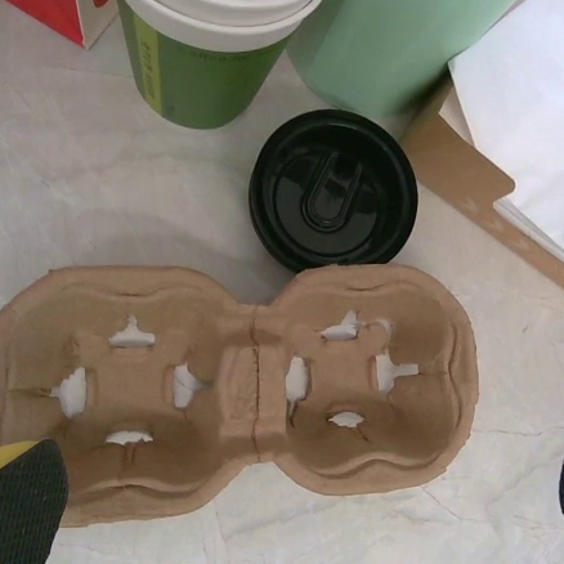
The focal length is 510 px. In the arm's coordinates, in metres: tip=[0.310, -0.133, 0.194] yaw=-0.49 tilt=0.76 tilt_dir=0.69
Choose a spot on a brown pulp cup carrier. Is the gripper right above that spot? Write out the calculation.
Brown pulp cup carrier: at (344, 381)
Going straight down, the gripper lands at: (199, 428)
Error right in the image ≈ 0.080 m
Error up in the image ≈ 0.022 m
Image right, in the arm's axes = (cos(yaw), sin(yaw)) = (cos(-0.49), sin(-0.49)) = (0.882, -0.471)
Image up, in the arm's axes = (-sin(yaw), cos(yaw)) = (0.471, 0.882)
Move = error right × image right + error up × image up = 0.080 × (0.882, -0.471) + 0.022 × (0.471, 0.882) = (0.081, -0.018) m
New position = tip + move = (0.310, -0.133) + (0.081, -0.018) = (0.391, -0.151) m
Length of the move = √(0.081² + (-0.018)²) = 0.083 m
Lined up (within 0.02 m)? 0.083 ≥ 0.02, so no
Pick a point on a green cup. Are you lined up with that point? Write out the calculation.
Green cup: at (201, 71)
Going straight down, the gripper lands at: (199, 428)
Error right in the image ≈ -0.013 m
Error up in the image ≈ 0.146 m
Image right, in the arm's axes = (cos(yaw), sin(yaw)) = (cos(-0.49), sin(-0.49)) = (0.882, -0.471)
Image up, in the arm's axes = (-sin(yaw), cos(yaw)) = (0.471, 0.882)
Move = error right × image right + error up × image up = -0.013 × (0.882, -0.471) + 0.146 × (0.471, 0.882) = (0.057, 0.135) m
New position = tip + move = (0.310, -0.133) + (0.057, 0.135) = (0.367, 0.002) m
Length of the move = √(0.057² + 0.135²) = 0.147 m
Lined up (within 0.02 m)? 0.147 ≥ 0.02, so no
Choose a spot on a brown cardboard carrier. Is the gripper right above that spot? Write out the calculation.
Brown cardboard carrier: at (455, 171)
Going straight down, the gripper lands at: (199, 428)
Error right in the image ≈ 0.140 m
Error up in the image ≈ 0.141 m
Image right, in the arm's axes = (cos(yaw), sin(yaw)) = (cos(-0.49), sin(-0.49)) = (0.882, -0.471)
Image up, in the arm's axes = (-sin(yaw), cos(yaw)) = (0.471, 0.882)
Move = error right × image right + error up × image up = 0.140 × (0.882, -0.471) + 0.141 × (0.471, 0.882) = (0.190, 0.058) m
New position = tip + move = (0.310, -0.133) + (0.190, 0.058) = (0.500, -0.075) m
Length of the move = √(0.190² + 0.058²) = 0.199 m
Lined up (within 0.02 m)? 0.199 ≥ 0.02, so no
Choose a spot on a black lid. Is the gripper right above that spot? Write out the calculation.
Black lid: at (332, 193)
Going straight down, the gripper lands at: (199, 428)
Error right in the image ≈ 0.068 m
Error up in the image ≈ 0.123 m
Image right, in the arm's axes = (cos(yaw), sin(yaw)) = (cos(-0.49), sin(-0.49)) = (0.882, -0.471)
Image up, in the arm's axes = (-sin(yaw), cos(yaw)) = (0.471, 0.882)
Move = error right × image right + error up × image up = 0.068 × (0.882, -0.471) + 0.123 × (0.471, 0.882) = (0.118, 0.076) m
New position = tip + move = (0.310, -0.133) + (0.118, 0.076) = (0.428, -0.057) m
Length of the move = √(0.118² + 0.076²) = 0.140 m
Lined up (within 0.02 m)? 0.140 ≥ 0.02, so no
